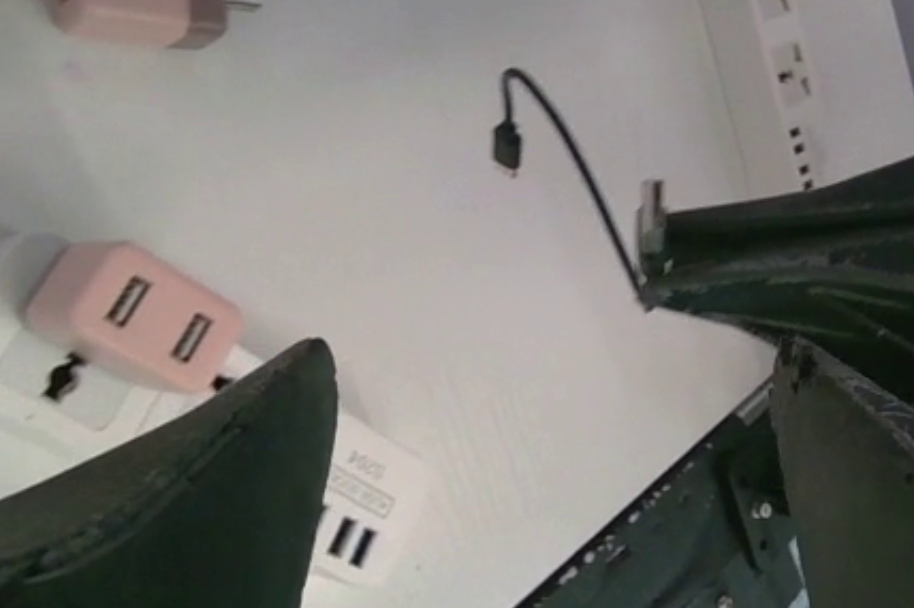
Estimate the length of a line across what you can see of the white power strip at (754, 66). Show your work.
True size ≈ 5.5 cm
Opposite edges: (720, 75), (809, 52)
Apparent size = √((809 - 720)² + (75 - 52)²) = 92 px
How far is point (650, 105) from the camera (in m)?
0.478
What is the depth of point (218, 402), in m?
0.114
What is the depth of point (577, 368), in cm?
42.7
